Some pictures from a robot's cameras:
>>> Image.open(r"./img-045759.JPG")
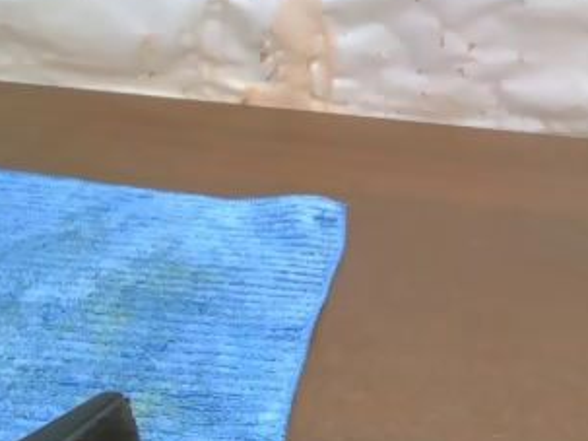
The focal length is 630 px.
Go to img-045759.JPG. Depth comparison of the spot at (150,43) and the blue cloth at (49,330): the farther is the spot at (150,43).
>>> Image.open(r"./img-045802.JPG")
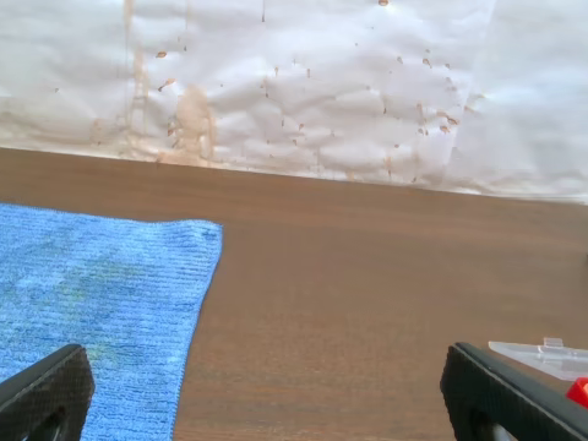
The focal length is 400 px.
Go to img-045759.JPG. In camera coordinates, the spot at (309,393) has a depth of 32.3 cm.
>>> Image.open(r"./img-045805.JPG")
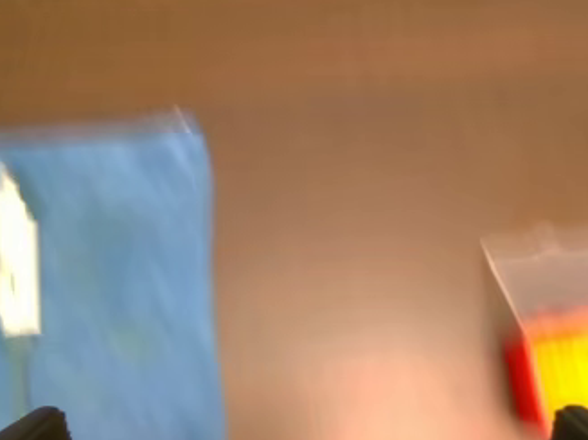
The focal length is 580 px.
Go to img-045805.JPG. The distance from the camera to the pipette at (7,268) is 51.3 cm.
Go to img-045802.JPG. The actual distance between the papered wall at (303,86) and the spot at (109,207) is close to 31.3 cm.
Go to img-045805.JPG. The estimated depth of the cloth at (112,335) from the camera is 50.2 cm.
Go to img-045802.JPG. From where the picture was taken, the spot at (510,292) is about 43.6 cm away.
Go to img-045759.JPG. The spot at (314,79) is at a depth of 61.5 cm.
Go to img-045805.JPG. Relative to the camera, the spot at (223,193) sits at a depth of 54.5 cm.
